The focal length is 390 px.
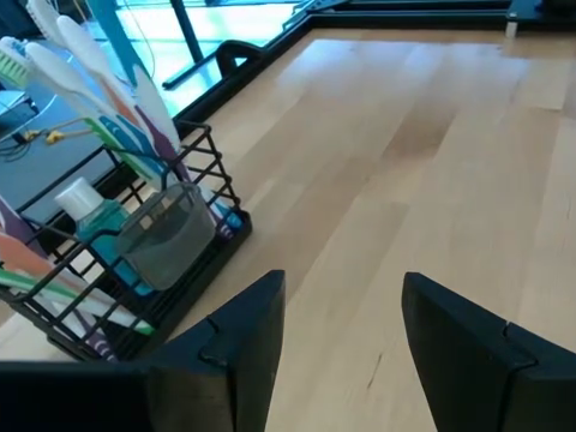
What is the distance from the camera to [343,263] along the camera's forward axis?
11.50 inches

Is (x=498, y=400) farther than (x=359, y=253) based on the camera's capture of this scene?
No

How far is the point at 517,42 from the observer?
0.480m

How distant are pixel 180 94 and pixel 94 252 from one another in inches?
109.47

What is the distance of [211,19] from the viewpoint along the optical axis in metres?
3.566

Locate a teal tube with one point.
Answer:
(112, 228)

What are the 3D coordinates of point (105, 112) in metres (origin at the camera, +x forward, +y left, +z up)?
(0.247, 0.114, 0.065)

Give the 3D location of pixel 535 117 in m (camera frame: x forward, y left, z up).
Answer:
(0.367, -0.243, 0.097)

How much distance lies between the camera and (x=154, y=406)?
3.6cm

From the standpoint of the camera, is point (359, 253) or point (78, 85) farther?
point (359, 253)

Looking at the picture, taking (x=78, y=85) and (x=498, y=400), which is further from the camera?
(x=78, y=85)

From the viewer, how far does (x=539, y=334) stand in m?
0.222

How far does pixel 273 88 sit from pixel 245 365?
503 mm

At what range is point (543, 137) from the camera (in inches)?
13.52

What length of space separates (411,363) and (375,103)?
310 mm

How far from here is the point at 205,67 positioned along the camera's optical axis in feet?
9.921

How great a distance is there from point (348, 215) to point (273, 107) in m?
0.222

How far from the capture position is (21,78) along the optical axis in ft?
0.741
